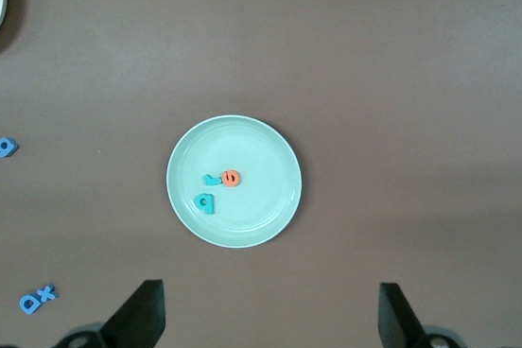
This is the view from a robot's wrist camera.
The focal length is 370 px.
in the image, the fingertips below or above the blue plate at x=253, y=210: below
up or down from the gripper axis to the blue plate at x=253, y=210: down
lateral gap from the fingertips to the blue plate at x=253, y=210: left 5.5 centimeters
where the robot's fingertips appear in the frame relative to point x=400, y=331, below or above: above
